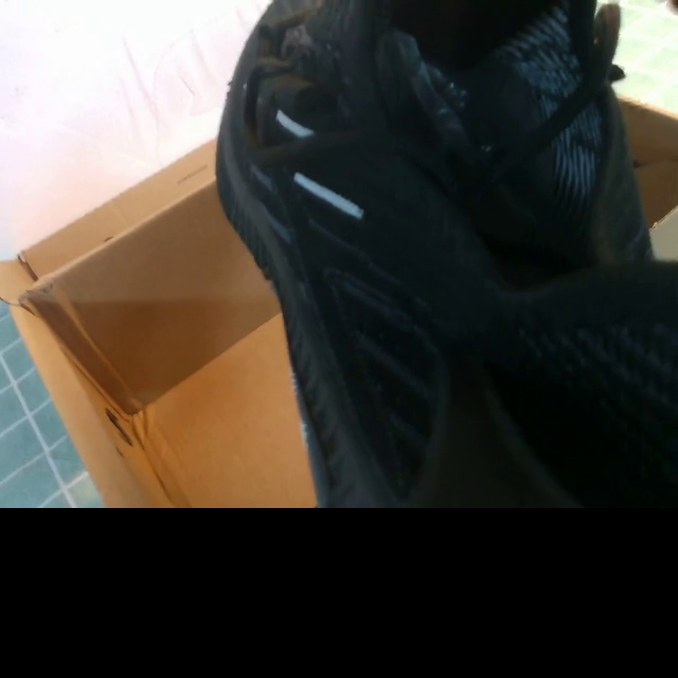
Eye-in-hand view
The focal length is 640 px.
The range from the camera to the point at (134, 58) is 49.9 cm.
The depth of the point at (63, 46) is 46.7 cm.
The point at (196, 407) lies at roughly 42.6 cm from the camera.
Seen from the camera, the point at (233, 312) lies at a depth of 44.1 cm.
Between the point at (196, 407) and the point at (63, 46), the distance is 27.8 cm.
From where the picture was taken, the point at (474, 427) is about 8.1 cm away.
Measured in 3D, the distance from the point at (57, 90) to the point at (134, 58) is 6.2 cm.
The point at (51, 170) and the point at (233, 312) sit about 19.8 cm from each other.
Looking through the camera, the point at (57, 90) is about 48.0 cm away.
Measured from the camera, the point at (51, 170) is 50.7 cm away.
